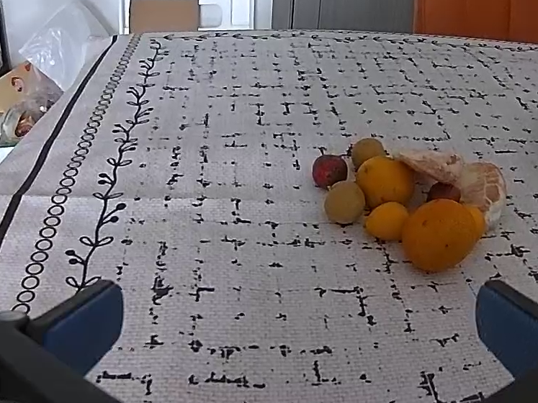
Prompt: Is the small yellow fruit at (x=385, y=221) closer to the right or left edge of the photo?
A. right
B. left
Response: A

Prompt: Would turning the camera left reduce the error in centring the small orange at (x=441, y=230)?
A. yes
B. no
Response: B

